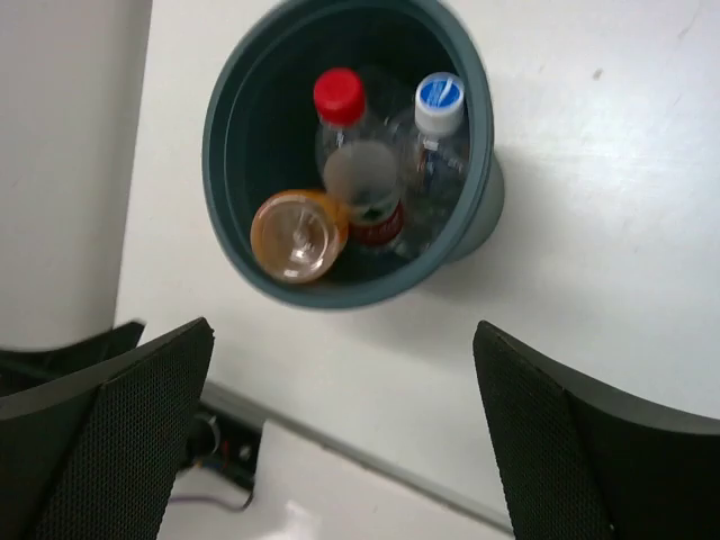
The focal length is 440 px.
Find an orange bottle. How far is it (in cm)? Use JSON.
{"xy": [297, 234], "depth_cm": 30.9}
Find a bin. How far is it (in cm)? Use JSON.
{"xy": [480, 135], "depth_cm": 25.4}
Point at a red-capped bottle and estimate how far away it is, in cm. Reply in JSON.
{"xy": [351, 158], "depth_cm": 30.3}
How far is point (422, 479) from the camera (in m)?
0.539
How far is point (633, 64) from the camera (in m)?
0.423
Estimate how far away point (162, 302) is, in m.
0.750
